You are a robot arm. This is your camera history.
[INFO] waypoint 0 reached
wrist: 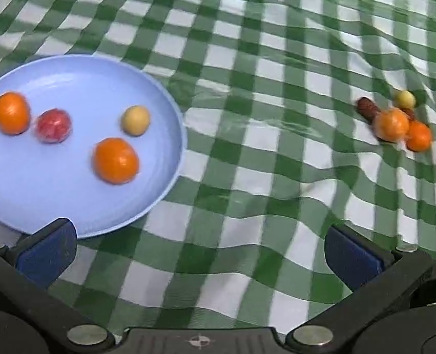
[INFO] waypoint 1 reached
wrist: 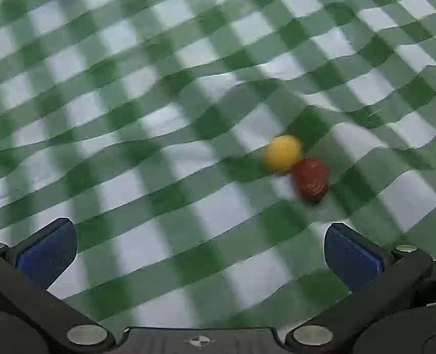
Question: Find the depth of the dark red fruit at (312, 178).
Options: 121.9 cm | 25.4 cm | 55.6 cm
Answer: 25.4 cm

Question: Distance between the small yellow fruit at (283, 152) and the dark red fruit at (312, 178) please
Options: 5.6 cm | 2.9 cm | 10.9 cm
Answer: 2.9 cm

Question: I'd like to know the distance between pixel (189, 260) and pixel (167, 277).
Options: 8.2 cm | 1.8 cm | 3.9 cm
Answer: 1.8 cm

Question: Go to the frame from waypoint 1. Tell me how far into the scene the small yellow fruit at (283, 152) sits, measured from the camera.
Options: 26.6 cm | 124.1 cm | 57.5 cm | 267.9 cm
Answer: 26.6 cm

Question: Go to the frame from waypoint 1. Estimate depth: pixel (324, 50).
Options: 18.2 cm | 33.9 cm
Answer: 33.9 cm

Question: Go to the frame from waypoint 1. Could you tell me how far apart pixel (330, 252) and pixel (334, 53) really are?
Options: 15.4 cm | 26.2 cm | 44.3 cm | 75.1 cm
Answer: 26.2 cm

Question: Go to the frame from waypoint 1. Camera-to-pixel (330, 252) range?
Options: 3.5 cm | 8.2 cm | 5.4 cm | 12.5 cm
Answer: 12.5 cm

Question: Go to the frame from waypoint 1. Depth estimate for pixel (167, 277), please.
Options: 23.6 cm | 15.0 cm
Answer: 23.6 cm

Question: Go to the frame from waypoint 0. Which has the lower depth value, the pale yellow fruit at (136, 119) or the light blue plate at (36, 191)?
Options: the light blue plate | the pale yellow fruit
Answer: the light blue plate

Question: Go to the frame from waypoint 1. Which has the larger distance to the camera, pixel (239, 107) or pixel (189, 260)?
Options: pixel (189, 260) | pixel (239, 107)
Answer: pixel (239, 107)

